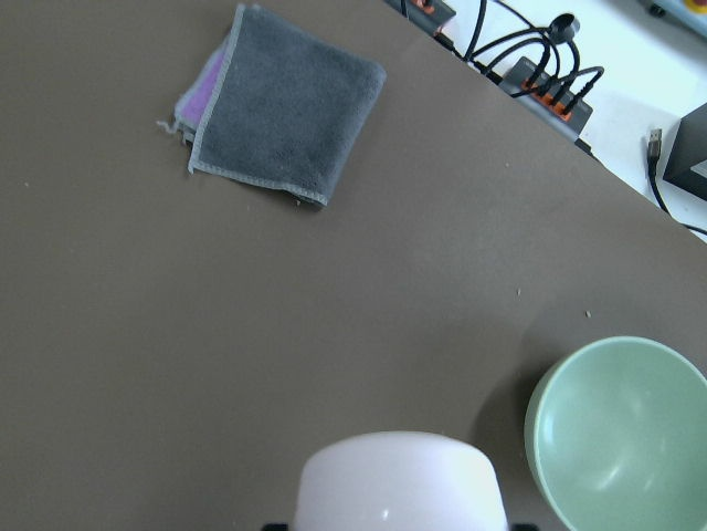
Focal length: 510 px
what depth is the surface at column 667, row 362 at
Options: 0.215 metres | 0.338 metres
0.338 metres

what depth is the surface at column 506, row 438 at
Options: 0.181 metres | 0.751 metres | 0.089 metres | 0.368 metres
0.368 metres

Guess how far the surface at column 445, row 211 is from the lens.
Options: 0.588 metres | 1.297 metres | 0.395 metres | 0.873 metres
0.395 metres

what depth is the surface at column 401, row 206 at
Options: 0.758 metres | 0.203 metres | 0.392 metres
0.392 metres

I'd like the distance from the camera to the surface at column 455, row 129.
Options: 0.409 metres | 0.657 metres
0.409 metres

